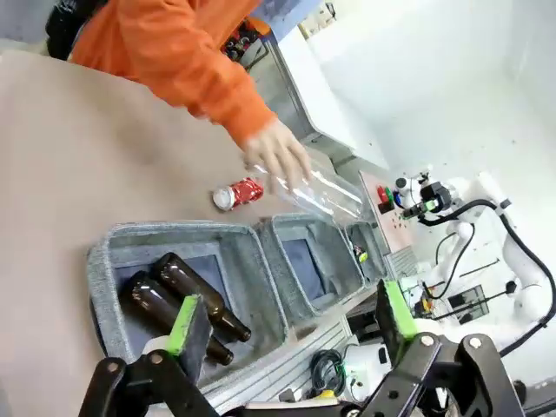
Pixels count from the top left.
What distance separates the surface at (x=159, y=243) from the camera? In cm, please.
46.1
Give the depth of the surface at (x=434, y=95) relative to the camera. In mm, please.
2941
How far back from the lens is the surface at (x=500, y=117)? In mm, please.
2704
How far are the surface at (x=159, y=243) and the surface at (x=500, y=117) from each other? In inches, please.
141.7
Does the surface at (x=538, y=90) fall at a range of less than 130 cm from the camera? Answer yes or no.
No.
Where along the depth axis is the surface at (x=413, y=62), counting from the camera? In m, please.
2.248
